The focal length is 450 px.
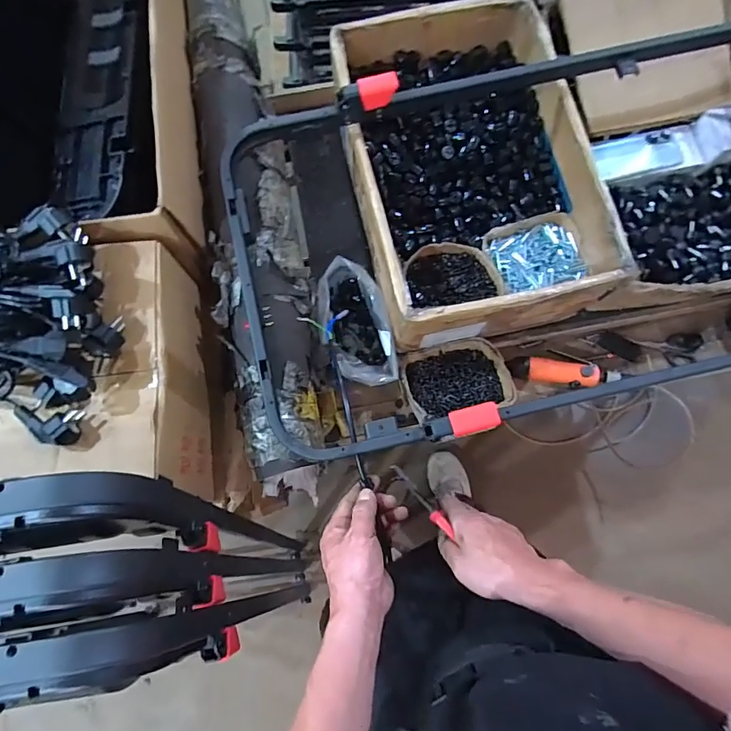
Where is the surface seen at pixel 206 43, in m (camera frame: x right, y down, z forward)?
(-0.254, -0.512, 0.714)

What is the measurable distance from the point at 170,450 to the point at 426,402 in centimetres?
39.2

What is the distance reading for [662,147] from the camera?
2.795 feet

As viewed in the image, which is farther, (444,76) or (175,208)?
(444,76)

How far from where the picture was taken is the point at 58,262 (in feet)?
1.59

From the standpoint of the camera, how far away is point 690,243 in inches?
32.15

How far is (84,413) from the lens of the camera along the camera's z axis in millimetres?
532

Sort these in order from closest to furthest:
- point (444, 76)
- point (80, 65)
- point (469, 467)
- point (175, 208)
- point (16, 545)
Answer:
point (16, 545)
point (175, 208)
point (80, 65)
point (444, 76)
point (469, 467)

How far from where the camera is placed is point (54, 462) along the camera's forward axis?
0.52 metres

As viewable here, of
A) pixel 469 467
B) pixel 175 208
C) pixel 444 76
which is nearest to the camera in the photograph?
pixel 175 208

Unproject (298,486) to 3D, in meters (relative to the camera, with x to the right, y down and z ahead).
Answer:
(-0.090, 0.163, 0.607)

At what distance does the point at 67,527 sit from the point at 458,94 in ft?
2.82

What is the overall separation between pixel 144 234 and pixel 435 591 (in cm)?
62.8

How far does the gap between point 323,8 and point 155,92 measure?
103.5 cm

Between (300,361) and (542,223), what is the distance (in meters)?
0.49

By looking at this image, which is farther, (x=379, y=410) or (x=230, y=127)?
(x=379, y=410)

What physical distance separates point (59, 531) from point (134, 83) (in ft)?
1.94

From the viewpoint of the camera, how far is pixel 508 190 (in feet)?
2.65

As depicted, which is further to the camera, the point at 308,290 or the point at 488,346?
the point at 488,346

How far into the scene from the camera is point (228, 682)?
1343 mm

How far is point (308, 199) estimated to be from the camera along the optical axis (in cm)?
87.9

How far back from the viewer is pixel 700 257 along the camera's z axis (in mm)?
806

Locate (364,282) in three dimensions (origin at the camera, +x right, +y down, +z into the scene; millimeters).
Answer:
(-3, -137, 746)
